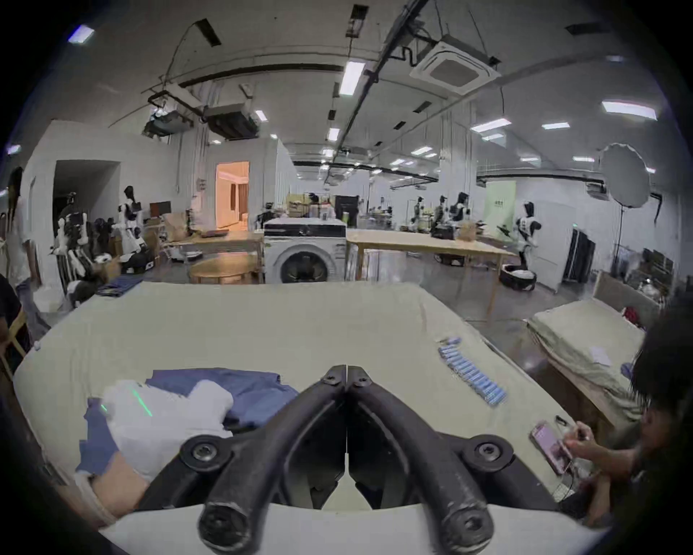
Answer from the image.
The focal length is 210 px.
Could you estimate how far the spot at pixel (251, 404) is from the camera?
34.6 cm
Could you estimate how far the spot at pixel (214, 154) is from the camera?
464.2 cm
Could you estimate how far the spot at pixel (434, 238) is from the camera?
194.9 cm
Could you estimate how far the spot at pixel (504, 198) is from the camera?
350.0 cm
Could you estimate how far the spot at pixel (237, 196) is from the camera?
575.7 cm
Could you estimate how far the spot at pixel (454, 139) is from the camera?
487.4 cm
